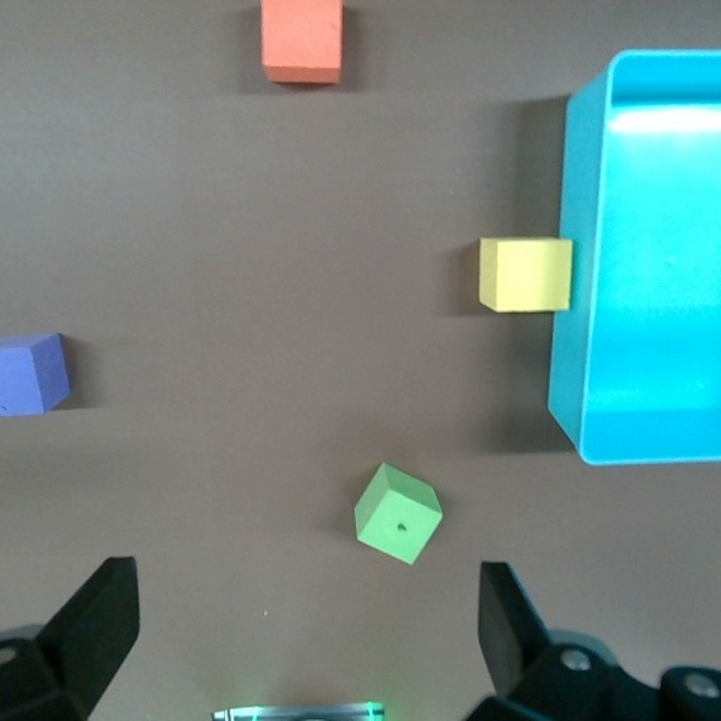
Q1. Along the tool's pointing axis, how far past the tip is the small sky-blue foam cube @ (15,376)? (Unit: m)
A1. 0.331 m.

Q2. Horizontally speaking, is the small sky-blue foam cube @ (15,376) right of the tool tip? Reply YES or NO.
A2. NO

